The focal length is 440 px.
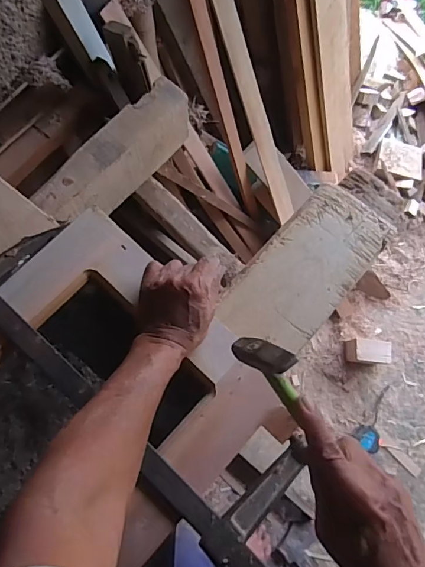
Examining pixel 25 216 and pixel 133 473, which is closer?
pixel 133 473

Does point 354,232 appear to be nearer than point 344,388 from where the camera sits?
Yes

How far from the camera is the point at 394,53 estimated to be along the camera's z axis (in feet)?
5.327

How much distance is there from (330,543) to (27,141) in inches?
30.38

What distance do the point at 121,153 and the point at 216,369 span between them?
0.379 meters

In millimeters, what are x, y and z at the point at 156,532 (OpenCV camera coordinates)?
(-61, 267, 475)

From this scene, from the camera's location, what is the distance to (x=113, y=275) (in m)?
0.553

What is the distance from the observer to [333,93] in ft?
3.733

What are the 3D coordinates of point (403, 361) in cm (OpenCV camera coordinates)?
(56.1, 22.8, 131.9)

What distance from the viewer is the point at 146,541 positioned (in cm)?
47.0

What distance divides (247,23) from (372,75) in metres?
0.673

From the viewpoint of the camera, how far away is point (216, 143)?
3.608 feet

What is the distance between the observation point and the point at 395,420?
4.165 ft

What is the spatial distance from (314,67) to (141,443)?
38.46 inches

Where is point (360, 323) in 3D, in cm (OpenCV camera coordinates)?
(44.4, 11.9, 133.5)

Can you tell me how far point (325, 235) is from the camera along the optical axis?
669mm

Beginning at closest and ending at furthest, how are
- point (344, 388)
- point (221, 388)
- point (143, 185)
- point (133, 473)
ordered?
1. point (133, 473)
2. point (221, 388)
3. point (143, 185)
4. point (344, 388)

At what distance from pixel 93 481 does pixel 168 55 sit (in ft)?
3.083

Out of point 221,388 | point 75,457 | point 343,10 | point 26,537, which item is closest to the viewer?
point 26,537

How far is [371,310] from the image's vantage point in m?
1.352

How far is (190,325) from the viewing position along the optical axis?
491 millimetres

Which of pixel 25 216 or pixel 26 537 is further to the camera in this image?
pixel 25 216

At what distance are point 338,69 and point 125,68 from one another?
63.2cm
